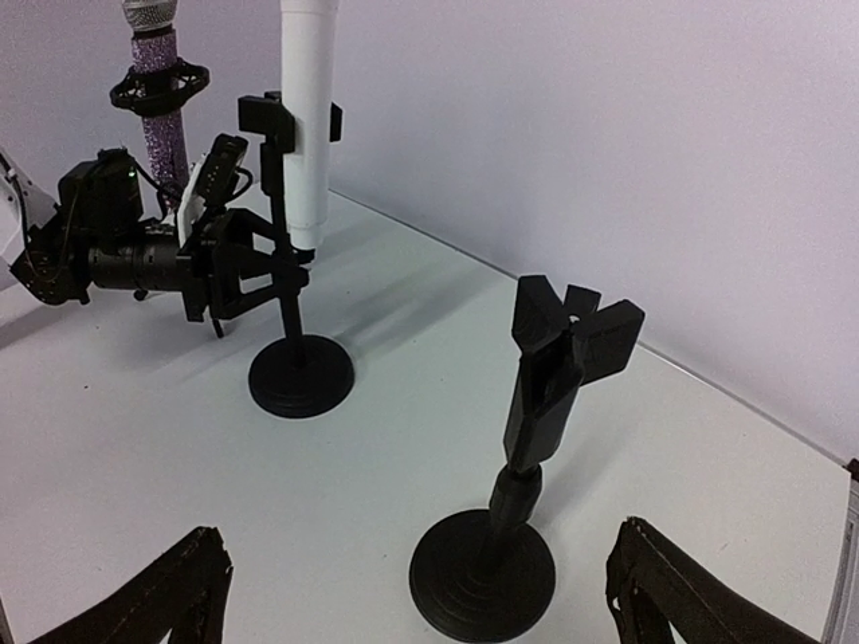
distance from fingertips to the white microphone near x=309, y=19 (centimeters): 27.6
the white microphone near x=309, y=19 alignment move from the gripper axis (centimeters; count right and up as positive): -6.2, +14.8
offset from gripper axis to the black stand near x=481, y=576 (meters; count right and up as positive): +0.046, -0.207
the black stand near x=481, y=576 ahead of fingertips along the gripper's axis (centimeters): 12.4
